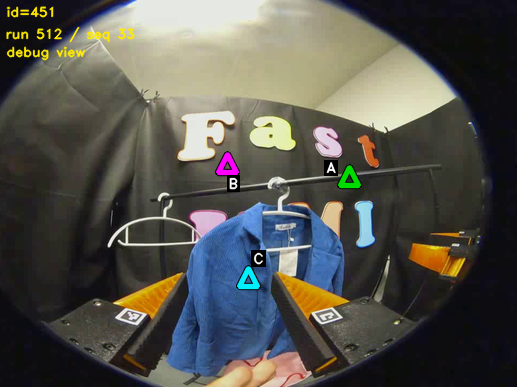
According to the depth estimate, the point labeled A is 363 millimeters from the camera.
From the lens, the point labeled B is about 726 millimeters away.
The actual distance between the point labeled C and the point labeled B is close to 554 millimeters.
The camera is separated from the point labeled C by 301 millimeters.
